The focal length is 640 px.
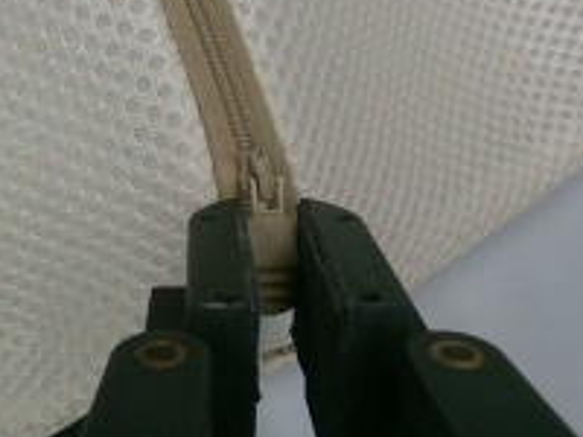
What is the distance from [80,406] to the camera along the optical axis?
0.362ft

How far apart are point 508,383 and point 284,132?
67 millimetres

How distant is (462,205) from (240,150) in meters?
0.078

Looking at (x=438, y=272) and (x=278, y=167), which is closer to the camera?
(x=278, y=167)

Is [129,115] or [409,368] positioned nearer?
[409,368]

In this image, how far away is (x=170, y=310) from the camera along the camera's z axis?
3.13 inches

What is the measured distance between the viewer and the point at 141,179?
0.336ft

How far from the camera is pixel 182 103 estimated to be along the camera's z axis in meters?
0.099

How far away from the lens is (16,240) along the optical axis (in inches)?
4.02

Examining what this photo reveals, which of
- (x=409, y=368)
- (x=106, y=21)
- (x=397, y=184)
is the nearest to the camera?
(x=409, y=368)

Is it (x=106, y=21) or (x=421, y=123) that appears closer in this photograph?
(x=106, y=21)

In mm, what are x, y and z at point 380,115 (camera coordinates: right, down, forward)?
(19, -23, 145)

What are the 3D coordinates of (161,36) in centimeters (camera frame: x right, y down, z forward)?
(-2.0, -2.9, 9.7)

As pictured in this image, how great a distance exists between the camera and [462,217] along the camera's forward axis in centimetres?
16.2

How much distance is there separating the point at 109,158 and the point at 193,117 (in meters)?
0.016

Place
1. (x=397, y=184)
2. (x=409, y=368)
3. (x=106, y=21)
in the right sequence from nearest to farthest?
(x=409, y=368) < (x=106, y=21) < (x=397, y=184)

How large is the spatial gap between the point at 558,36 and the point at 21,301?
0.143 metres

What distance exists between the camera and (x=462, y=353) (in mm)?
71

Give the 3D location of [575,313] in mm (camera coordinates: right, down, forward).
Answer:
(72, 24, 173)

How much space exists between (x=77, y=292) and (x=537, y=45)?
129mm

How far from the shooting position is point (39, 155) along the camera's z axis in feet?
0.333

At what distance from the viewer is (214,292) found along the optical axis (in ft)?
0.248
